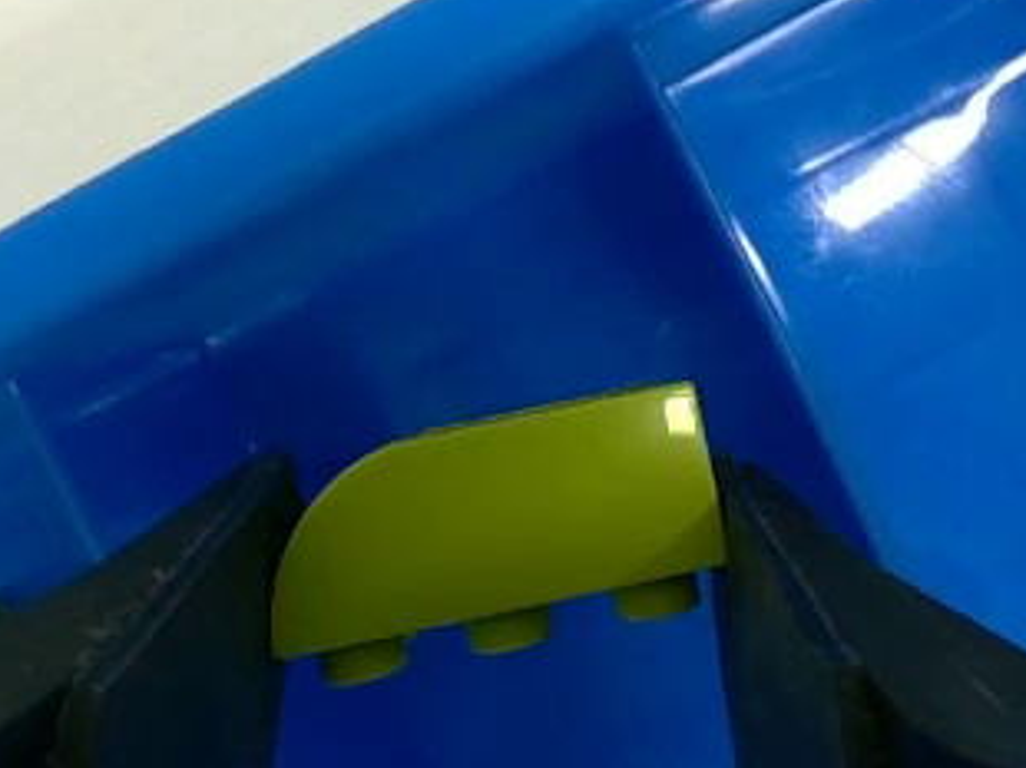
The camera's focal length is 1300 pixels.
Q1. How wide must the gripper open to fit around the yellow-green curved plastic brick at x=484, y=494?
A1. 2.4 centimeters.

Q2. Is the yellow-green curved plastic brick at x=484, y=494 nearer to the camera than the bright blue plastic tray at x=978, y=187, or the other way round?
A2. The yellow-green curved plastic brick.

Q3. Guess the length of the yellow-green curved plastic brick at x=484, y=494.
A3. 4.7 centimeters.

